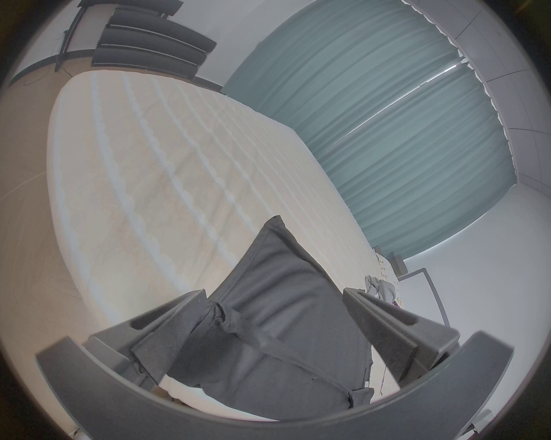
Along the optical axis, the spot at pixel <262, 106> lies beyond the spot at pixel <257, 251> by 1289 mm.
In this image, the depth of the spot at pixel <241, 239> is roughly 236 mm.
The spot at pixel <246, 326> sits 158 mm from the camera.
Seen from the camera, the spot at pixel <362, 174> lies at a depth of 1406 mm.
